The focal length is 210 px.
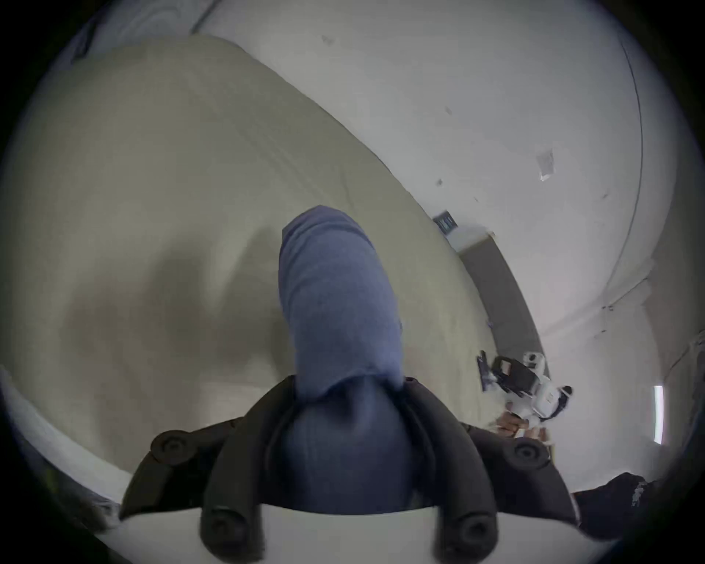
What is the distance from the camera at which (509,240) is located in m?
1.439

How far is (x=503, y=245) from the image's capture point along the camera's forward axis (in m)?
1.489

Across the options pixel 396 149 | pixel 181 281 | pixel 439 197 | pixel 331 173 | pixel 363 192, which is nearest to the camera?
pixel 181 281

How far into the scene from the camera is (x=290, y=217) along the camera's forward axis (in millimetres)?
261

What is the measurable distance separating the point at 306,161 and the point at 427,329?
1.422 ft

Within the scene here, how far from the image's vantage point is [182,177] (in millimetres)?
156

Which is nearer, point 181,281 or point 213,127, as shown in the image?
point 181,281

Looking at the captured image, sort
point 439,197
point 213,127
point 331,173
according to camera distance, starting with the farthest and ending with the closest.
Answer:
point 439,197 > point 331,173 > point 213,127

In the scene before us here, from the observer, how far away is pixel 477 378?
2.045 feet

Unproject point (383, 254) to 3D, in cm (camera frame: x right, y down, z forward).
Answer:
(6.4, -5.8, 42.3)

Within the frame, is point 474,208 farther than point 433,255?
Yes

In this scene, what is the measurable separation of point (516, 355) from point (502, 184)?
1.066 meters

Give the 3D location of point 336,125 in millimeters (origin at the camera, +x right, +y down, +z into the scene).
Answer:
(-68, -674, 726)

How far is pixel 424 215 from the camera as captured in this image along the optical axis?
1.097 meters

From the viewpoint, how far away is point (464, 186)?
1.100 m

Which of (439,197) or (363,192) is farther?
(439,197)

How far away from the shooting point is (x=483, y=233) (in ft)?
4.531

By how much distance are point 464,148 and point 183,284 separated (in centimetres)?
131.1

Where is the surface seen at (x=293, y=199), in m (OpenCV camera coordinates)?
(-0.086, -0.121, 0.280)

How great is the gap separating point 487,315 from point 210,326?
53.05 inches

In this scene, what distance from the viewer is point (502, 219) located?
1.273 m

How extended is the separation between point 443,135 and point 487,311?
3.437 ft

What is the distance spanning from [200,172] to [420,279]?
0.512 meters
